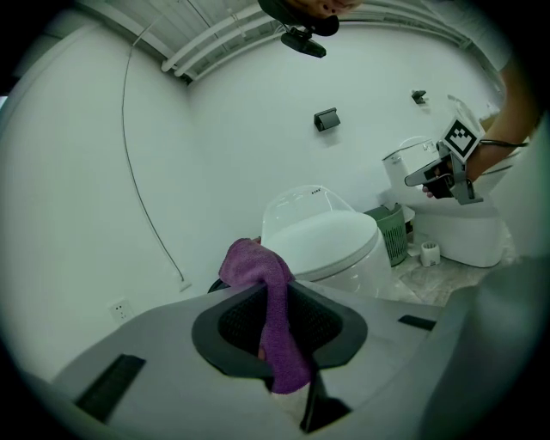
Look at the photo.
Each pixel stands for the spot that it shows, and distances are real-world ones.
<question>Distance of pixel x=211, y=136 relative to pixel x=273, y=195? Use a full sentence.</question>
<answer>The real-world distance between pixel x=273, y=195 and pixel x=211, y=136 is approximately 98.0 centimetres.</answer>
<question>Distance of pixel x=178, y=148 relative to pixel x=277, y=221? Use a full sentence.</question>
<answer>The real-world distance between pixel x=277, y=221 and pixel x=178, y=148 is approximately 88.7 centimetres.</answer>
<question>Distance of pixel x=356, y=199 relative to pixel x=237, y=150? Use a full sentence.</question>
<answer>The real-world distance between pixel x=237, y=150 and pixel x=356, y=199 is approximately 110.7 centimetres.</answer>
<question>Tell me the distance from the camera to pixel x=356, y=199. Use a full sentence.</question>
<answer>Along the camera's viewing axis, pixel x=356, y=199 is 85.9 centimetres out.</answer>
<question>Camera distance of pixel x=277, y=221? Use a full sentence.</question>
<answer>Looking through the camera, pixel x=277, y=221 is about 66.5 centimetres away.</answer>
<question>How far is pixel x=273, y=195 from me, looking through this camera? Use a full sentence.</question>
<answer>The depth at pixel x=273, y=195 is 104.2 centimetres.</answer>
